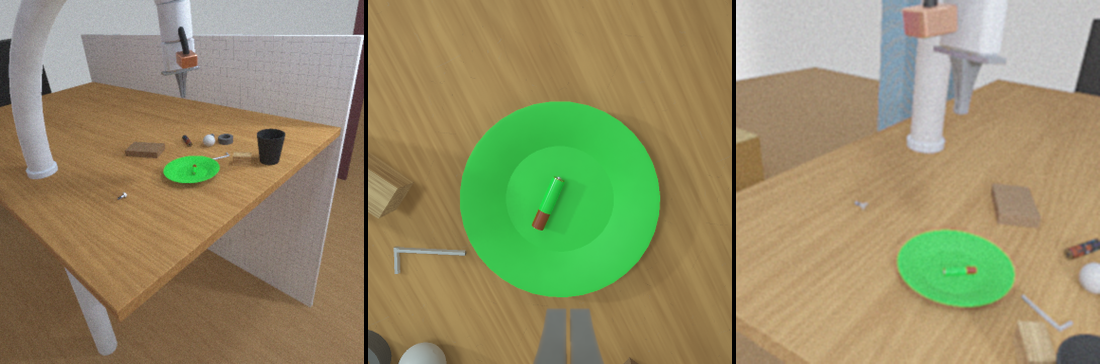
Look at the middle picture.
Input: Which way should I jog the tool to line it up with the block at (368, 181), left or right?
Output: left
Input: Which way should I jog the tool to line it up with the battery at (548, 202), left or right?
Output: left
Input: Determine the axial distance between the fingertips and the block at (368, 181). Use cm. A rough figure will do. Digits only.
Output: 20
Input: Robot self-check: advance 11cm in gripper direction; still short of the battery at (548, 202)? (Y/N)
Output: Y.
